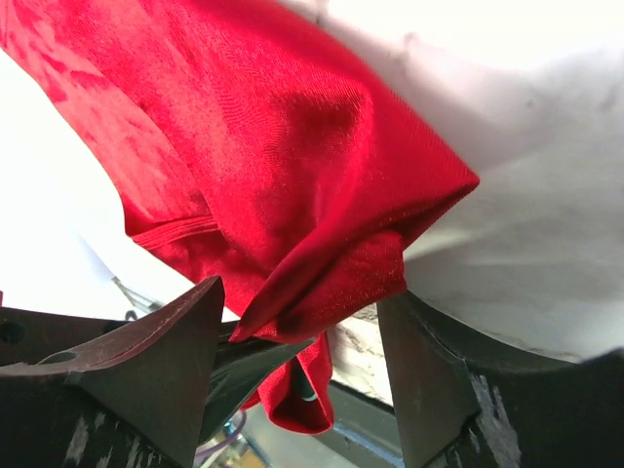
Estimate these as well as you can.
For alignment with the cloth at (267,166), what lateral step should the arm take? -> Close to 1.1cm left.
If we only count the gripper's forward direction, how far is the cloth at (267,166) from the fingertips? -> 2.8cm or so.
